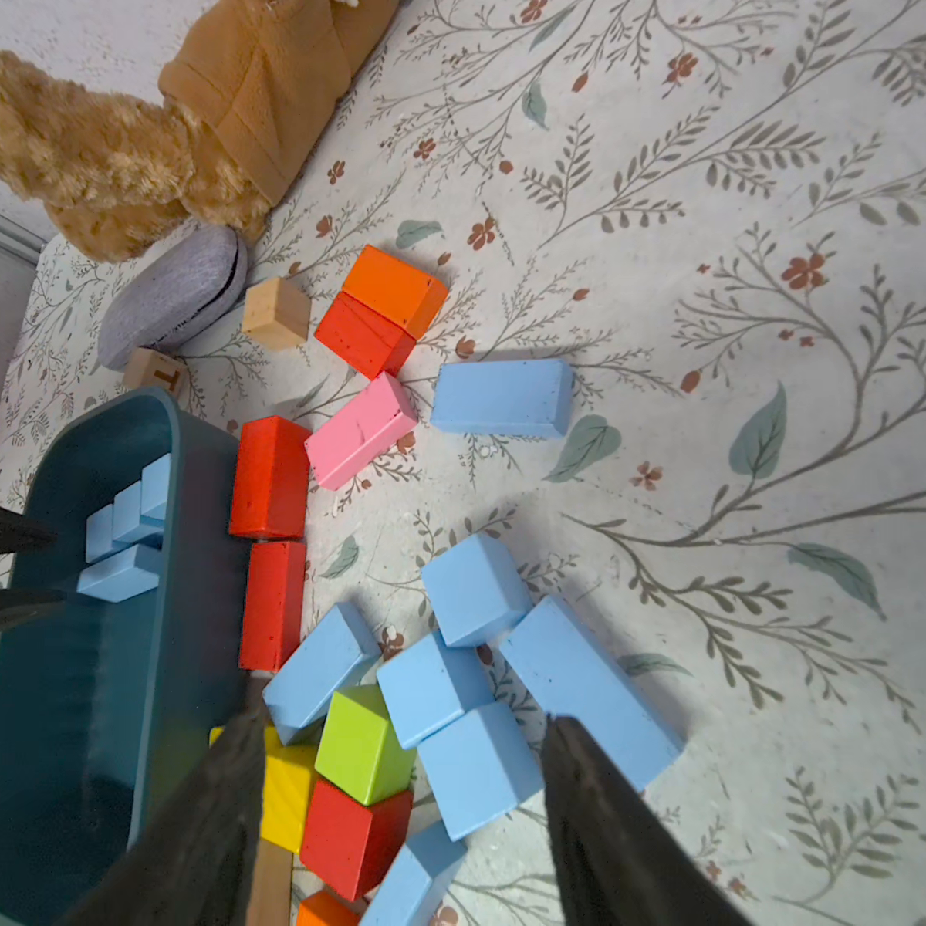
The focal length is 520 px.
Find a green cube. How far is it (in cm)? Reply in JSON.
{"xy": [366, 763], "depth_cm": 20.3}
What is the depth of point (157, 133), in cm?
30.3
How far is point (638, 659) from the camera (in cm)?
18.6
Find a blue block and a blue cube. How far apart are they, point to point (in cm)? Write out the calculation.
Blue block: at (474, 583), depth ~ 19.7 cm
Blue cube: at (479, 760), depth ~ 17.9 cm
Difference in the image plane ~ 5.3 cm
Depth difference = 19.7 - 17.9 = 1.8 cm
Distance = sqrt(difference in the image plane**2 + depth difference**2) = sqrt(5.3**2 + 1.8**2) = 5.6 cm
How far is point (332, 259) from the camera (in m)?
0.338
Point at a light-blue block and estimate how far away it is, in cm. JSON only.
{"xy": [582, 686], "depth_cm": 18.1}
